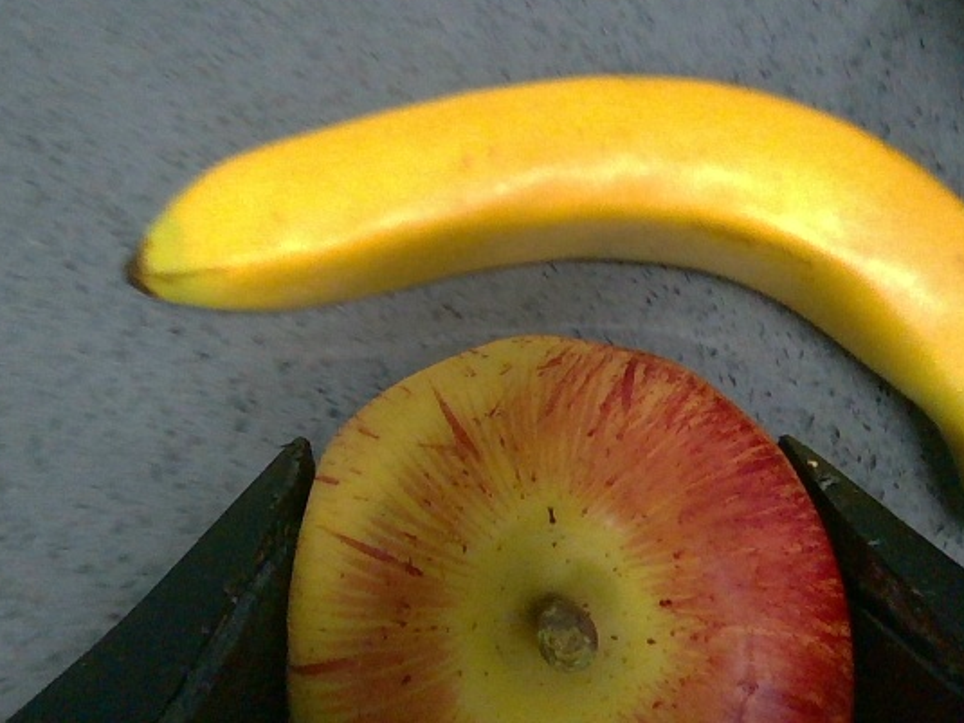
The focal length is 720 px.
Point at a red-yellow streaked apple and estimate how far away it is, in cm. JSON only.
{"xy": [552, 532], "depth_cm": 7.2}
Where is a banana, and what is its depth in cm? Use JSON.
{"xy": [745, 186], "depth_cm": 14.3}
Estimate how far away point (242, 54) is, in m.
0.210
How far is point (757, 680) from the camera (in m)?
0.067
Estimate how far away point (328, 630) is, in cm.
7.0
